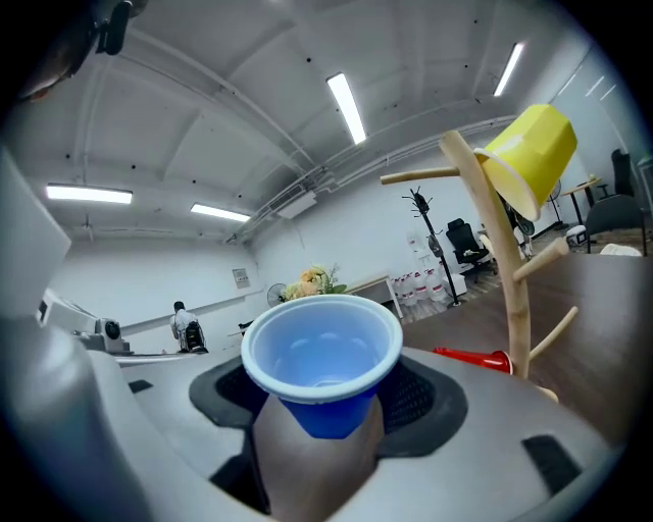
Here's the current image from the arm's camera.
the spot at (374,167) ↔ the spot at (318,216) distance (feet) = 5
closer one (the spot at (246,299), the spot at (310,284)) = spot at (310,284)
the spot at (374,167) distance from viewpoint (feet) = 9
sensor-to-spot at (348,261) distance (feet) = 11
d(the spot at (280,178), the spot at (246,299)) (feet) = 10
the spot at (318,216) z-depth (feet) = 12
